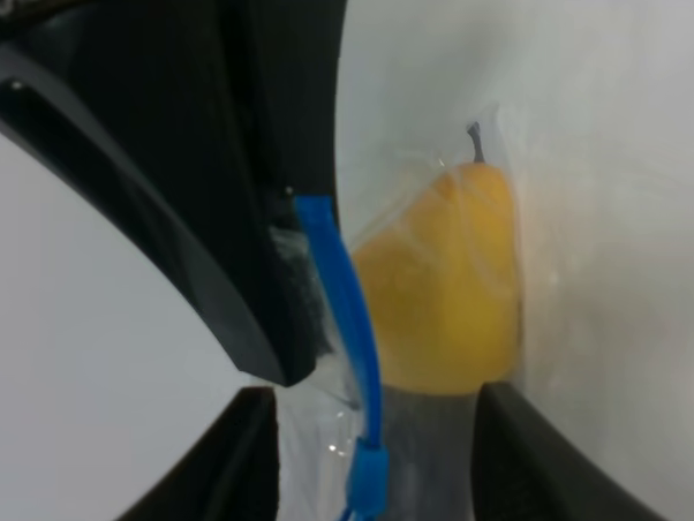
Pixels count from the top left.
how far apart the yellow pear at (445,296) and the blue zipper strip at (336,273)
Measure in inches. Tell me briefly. 4.9in
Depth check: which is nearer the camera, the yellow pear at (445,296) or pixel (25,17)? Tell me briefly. Pixel (25,17) is nearer the lens.
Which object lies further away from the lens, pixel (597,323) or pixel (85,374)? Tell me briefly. Pixel (85,374) is further away.
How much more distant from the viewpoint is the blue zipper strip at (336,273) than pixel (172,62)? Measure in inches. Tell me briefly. Just about 1.0in.
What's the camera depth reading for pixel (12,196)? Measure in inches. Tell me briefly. Approximately 21.7in.
